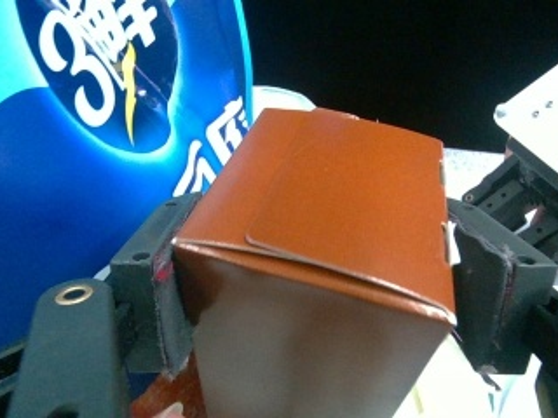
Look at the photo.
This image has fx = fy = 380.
Give the depth of the brown carton at (328, 216) relative to the camera. Reply in plain English.
=> The brown carton at (328, 216) sits about 7.6 centimetres away.
Which has more distance from the camera: point (424, 53) or point (300, 300)? Reply in plain English.
=> Point (424, 53), it's more distant.
Which lies at a shorter distance from the camera: point (476, 166) or point (330, 18)? Reply in plain English.
=> Point (476, 166) is nearer the lens.
I'd like the distance from the camera to point (328, 281). Reply in plain English.
=> Depth: 6.5 centimetres.
Checking: how far is point (503, 260) from my camera right now? Reply in plain English.
=> Point (503, 260) sits about 7.2 centimetres away.
Let me know whether point (328, 279) is farther from the camera than 5.2 centimetres.
=> yes
If you stretched a string from the brown carton at (328, 216) straight to point (300, 300), how long would it be? Reply in plain English.
=> approx 1.8 centimetres
